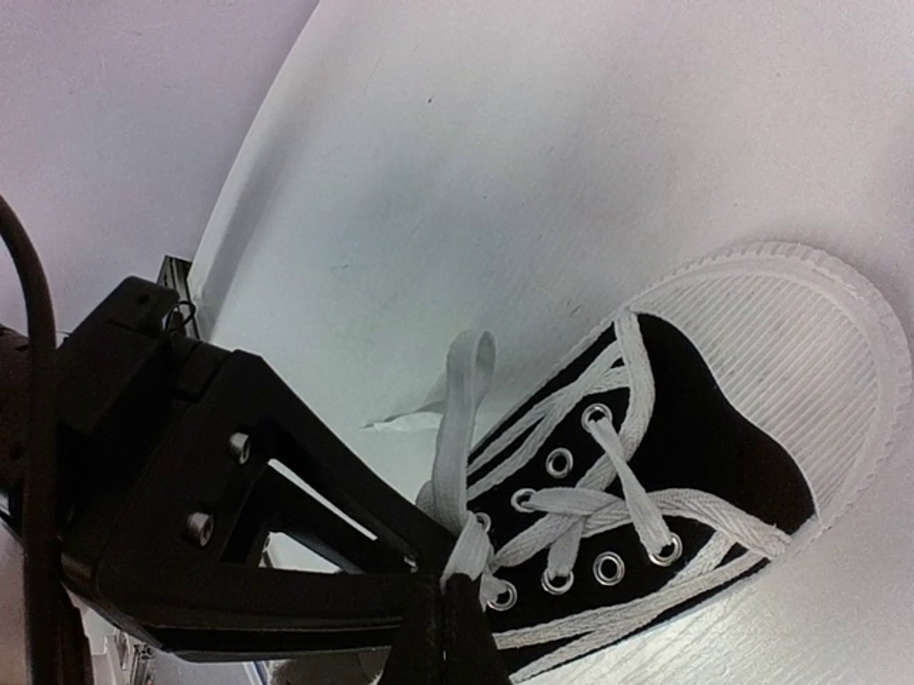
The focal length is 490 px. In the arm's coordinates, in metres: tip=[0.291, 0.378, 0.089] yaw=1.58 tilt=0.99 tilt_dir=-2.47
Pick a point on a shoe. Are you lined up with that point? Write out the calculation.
Shoe: pixel (716, 424)
Spot straight below the gripper: (543, 564)
Error right in the image ~ 0.043 m
Error up in the image ~ 0.034 m
Image right, in the arm's axes = (cos(yaw), sin(yaw)) = (cos(1.58), sin(1.58)) = (-0.009, 1.000)
Image up, in the arm's axes = (-sin(yaw), cos(yaw)) = (-1.000, -0.009)
Move = error right * image right + error up * image up = 0.043 * (-0.009, 1.000) + 0.034 * (-1.000, -0.009) = (-0.034, 0.043) m
New position = tip + move = (0.291, 0.378) + (-0.034, 0.043) = (0.257, 0.421) m
Distance to move = sqrt((-0.034)**2 + 0.043**2) = 0.055 m
Lined up (within 0.02 m)? 0.055 >= 0.02, so no
